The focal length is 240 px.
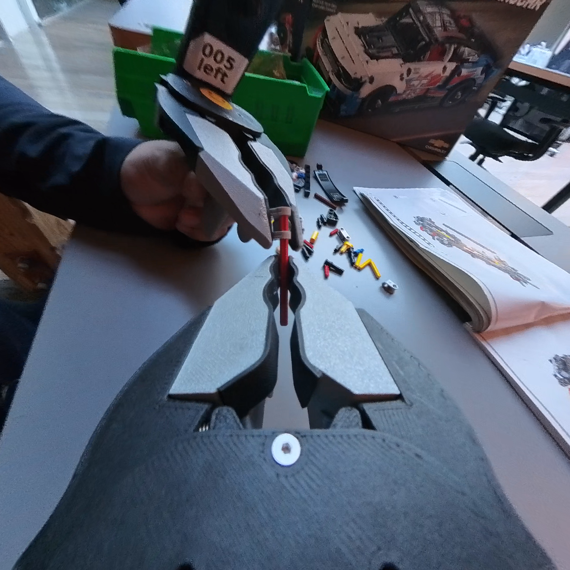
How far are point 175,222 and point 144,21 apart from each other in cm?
64.9

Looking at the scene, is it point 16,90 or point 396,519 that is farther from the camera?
point 16,90

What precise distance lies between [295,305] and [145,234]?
21.5 centimetres

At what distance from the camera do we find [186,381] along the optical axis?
6.7cm

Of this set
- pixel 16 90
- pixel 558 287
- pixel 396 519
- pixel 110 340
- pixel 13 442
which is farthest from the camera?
pixel 558 287

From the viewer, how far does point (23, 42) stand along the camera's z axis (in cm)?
269.3

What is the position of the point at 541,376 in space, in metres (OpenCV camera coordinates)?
(0.231, 0.083, 0.216)

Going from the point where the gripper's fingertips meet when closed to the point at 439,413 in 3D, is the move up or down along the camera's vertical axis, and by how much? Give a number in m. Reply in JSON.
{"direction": "down", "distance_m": 0.046}

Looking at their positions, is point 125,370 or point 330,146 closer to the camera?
point 125,370

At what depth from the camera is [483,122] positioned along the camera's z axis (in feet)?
6.25

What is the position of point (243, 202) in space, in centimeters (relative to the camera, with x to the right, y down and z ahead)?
(-2.2, -4.3, 12.6)

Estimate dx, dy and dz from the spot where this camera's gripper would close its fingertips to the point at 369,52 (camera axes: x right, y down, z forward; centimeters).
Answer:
(16.8, -44.6, 32.0)

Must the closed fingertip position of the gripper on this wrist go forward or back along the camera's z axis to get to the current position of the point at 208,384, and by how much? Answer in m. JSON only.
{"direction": "back", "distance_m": 0.086}

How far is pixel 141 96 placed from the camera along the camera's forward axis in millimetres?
330

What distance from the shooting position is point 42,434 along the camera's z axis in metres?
0.14

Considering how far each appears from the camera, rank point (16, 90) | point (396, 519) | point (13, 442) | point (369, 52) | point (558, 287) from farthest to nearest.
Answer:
point (369, 52)
point (558, 287)
point (16, 90)
point (13, 442)
point (396, 519)

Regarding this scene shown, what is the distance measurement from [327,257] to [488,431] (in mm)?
202

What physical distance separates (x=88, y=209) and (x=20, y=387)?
15.8 centimetres

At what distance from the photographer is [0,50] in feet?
8.02

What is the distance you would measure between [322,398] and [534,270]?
15.05 inches

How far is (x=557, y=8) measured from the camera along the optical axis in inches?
176.02

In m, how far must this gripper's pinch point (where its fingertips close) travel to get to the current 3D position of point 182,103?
0.12

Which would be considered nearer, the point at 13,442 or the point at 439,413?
the point at 439,413

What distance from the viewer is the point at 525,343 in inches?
9.37

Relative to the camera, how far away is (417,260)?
28.9 centimetres

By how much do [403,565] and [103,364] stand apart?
196mm

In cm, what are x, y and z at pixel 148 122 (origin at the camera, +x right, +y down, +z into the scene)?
(-20.4, -24.2, 35.7)
